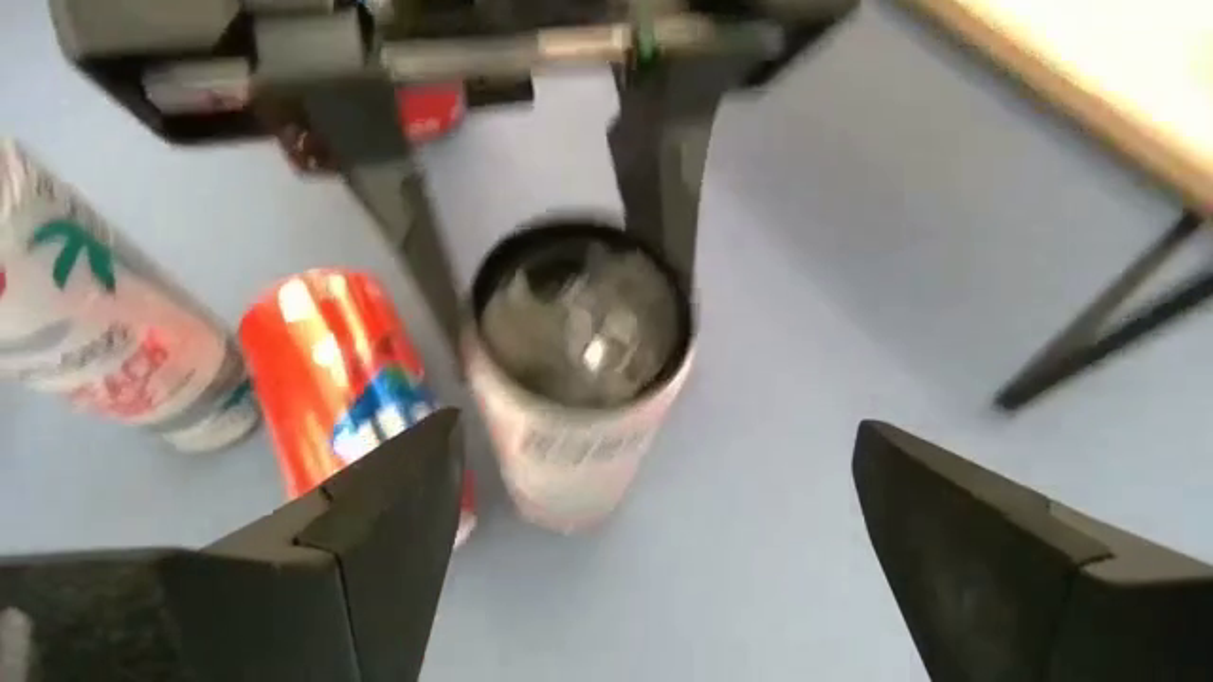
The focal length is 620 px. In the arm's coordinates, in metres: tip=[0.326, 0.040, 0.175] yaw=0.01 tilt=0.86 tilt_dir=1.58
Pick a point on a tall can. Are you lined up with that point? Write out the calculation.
Tall can: at (116, 343)
Going straight down, the gripper lands at: (635, 584)
Offset right in the image ≈ -0.176 m
Offset up in the image ≈ 0.061 m
Image right, in the arm's axes = (cos(yaw), sin(yaw)) = (cos(0.01), sin(0.01)) = (1.000, 0.010)
Image up, in the arm's axes = (-sin(yaw), cos(yaw)) = (-0.010, 1.000)
Move = offset right × image right + offset up × image up = -0.176 × (1.000, 0.010) + 0.061 × (-0.010, 1.000) = (-0.177, 0.059) m
Target = tip + move = (0.326, 0.040) + (-0.177, 0.059) = (0.149, 0.099) m
Length of the move = √((-0.177)² + 0.059²) = 0.187 m
Lined up (within 0.02 m)? 0.187 ≥ 0.02, so no
